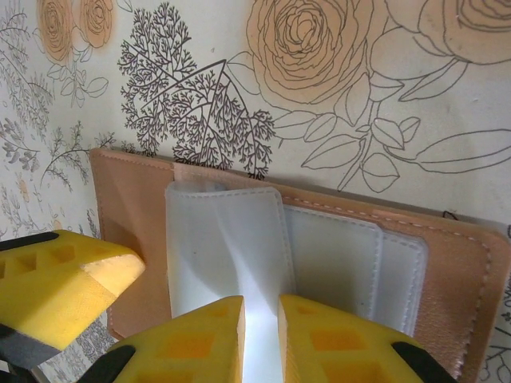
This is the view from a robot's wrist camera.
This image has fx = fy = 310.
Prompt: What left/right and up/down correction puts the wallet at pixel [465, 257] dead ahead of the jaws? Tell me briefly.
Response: Shift it 4.5 cm right and 2.9 cm up.

